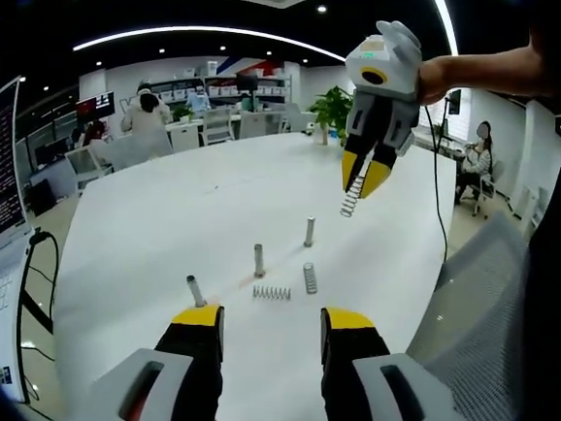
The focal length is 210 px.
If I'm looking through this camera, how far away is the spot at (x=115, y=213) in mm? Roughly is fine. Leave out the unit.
442
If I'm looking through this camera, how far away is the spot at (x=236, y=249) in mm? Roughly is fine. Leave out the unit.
351
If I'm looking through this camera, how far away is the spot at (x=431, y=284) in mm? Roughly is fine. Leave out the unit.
266
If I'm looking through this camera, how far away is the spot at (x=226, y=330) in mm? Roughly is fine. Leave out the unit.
216
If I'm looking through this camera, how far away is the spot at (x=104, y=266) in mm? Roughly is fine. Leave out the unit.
277
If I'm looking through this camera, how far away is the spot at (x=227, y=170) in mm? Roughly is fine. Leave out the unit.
716
